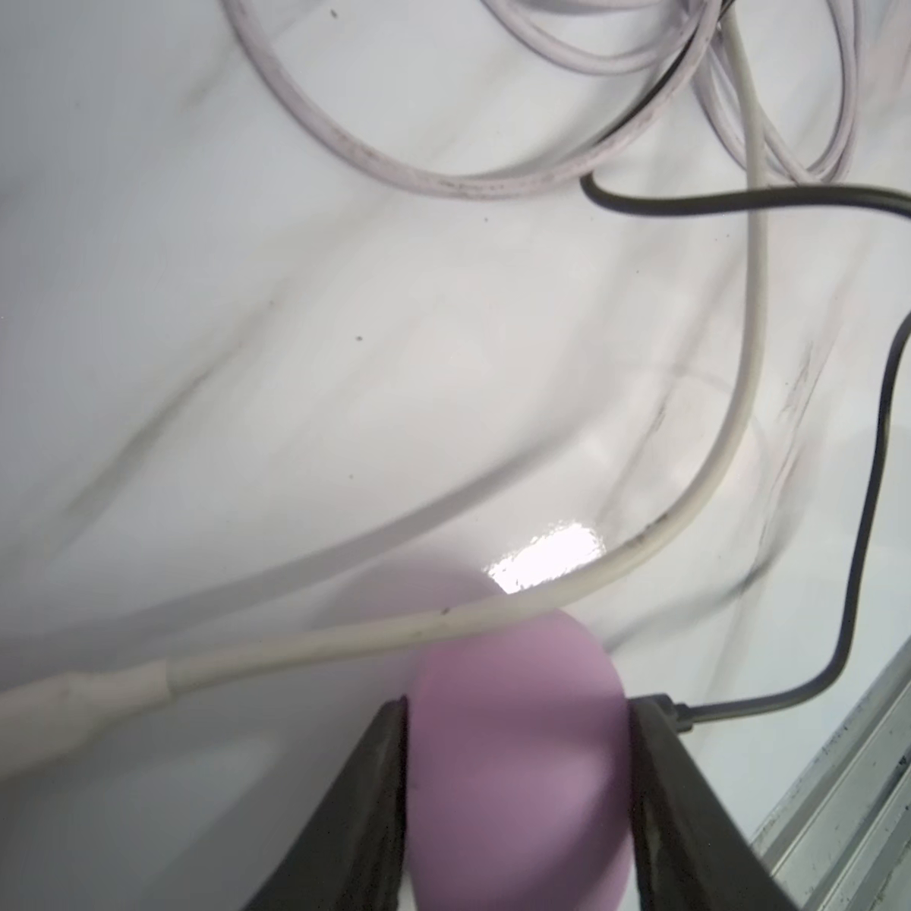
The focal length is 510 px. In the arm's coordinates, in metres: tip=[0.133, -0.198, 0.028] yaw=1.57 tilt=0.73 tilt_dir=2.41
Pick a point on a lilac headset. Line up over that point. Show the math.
Lilac headset: pixel (512, 795)
Spot straight below the gripper: (523, 733)
Error right in the picture ~ -0.011 m
Error up in the picture ~ 0.000 m
Picture right, in the arm's axes = (cos(yaw), sin(yaw)) = (cos(1.57), sin(1.57)) = (0.001, 1.000)
Picture up, in the arm's axes = (-sin(yaw), cos(yaw)) = (-1.000, 0.001)
Move = error right * picture right + error up * picture up = -0.011 * (0.001, 1.000) + 0.000 * (-1.000, 0.001) = (0.000, -0.011) m
Goal = tip + move = (0.133, -0.198) + (0.000, -0.011) = (0.133, -0.209) m
Distance to move = sqrt(0.000**2 + (-0.011)**2) = 0.011 m
Lined up before moving (within 0.02 m)? 0.011 < 0.02, so yes
